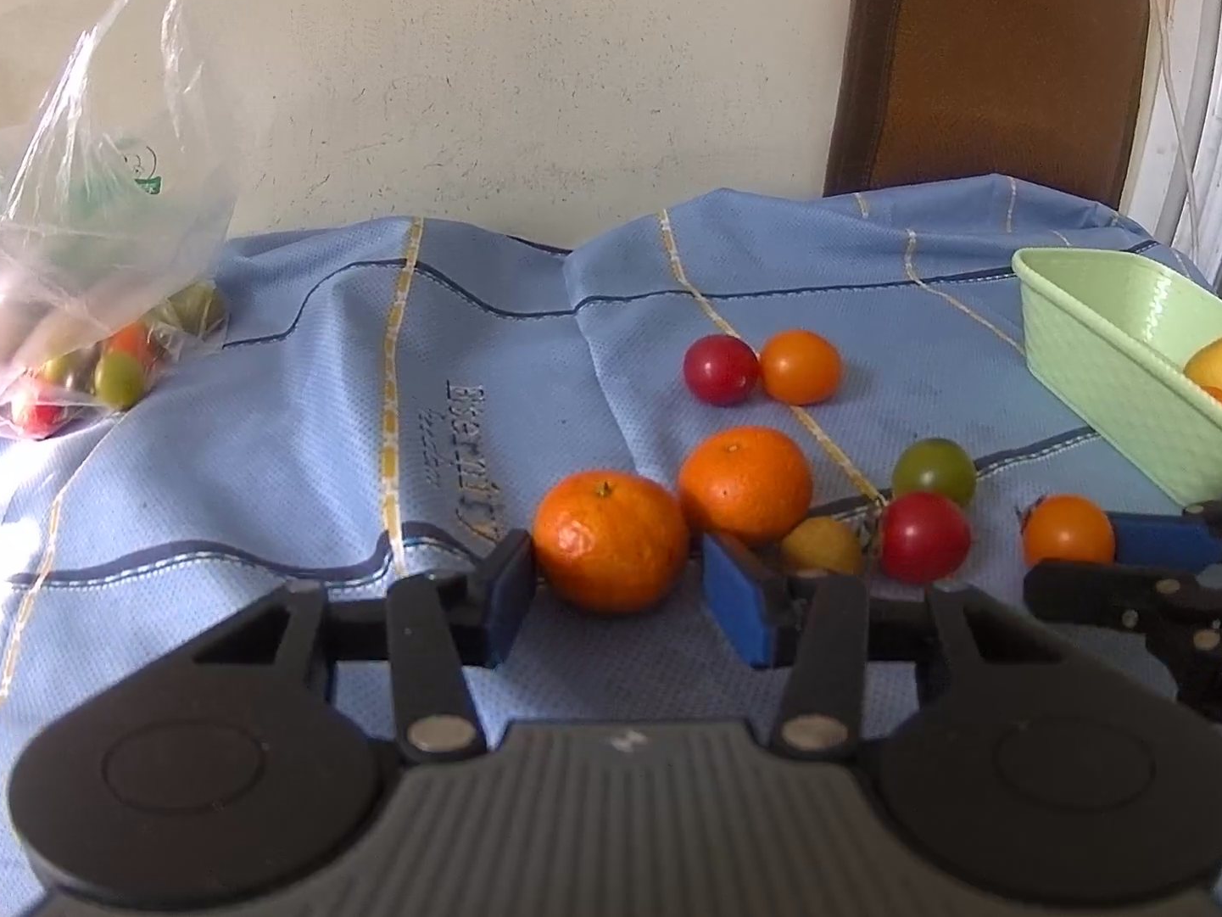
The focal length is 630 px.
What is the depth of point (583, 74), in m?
0.33
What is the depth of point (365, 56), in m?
0.29
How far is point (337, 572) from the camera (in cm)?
15.8
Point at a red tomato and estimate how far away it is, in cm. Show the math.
Pixel: (718, 363)
Edges: (683, 370), (758, 370)
Size in pixels = 758 − 683 = 75 px
Actual size ≈ 2.8 cm
Distance = focal length × actual size / size in pixels = 630 × 2.8 / 75 = 23.5 cm
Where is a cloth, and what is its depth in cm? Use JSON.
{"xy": [402, 386], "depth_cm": 21.1}
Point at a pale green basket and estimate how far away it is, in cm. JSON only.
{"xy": [1095, 363], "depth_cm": 21.4}
